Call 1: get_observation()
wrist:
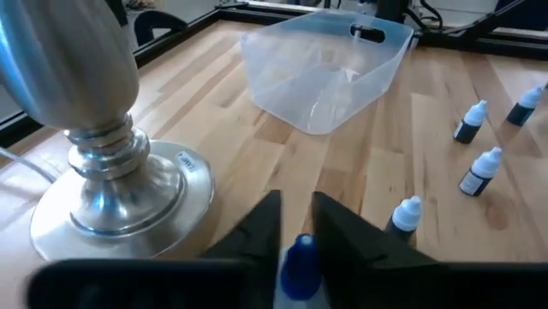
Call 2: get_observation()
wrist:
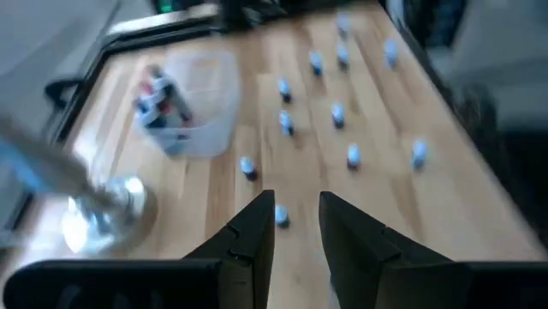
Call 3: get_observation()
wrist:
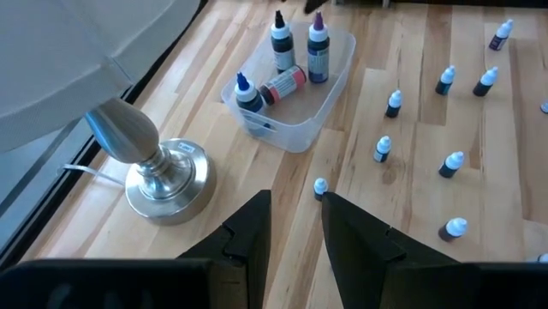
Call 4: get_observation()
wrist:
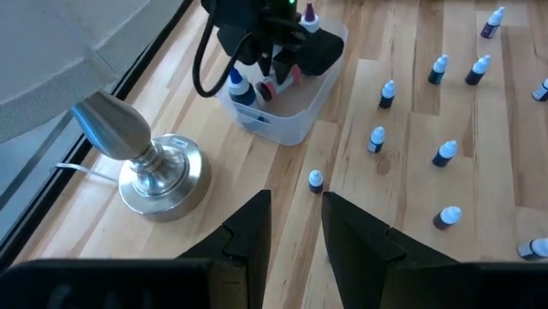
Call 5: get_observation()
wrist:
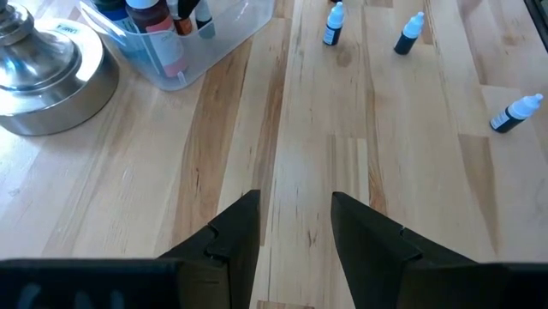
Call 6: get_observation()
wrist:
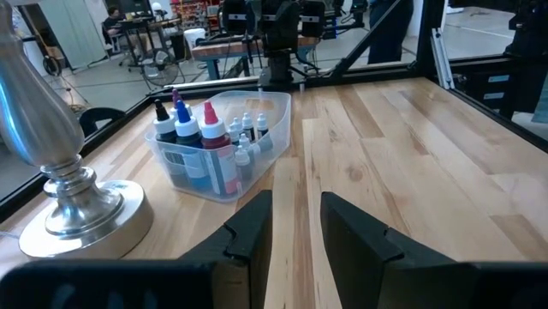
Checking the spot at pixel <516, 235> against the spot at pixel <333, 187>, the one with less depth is the spot at pixel <516, 235>.
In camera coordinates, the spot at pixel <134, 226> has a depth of 30.0 centimeters.
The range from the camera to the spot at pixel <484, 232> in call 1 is 22.9 centimeters.
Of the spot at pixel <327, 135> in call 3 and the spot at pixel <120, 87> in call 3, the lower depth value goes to the spot at pixel <120, 87> in call 3.
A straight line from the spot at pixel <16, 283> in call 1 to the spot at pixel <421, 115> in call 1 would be 43.2 centimeters long.
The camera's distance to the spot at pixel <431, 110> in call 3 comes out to 43.7 centimeters.
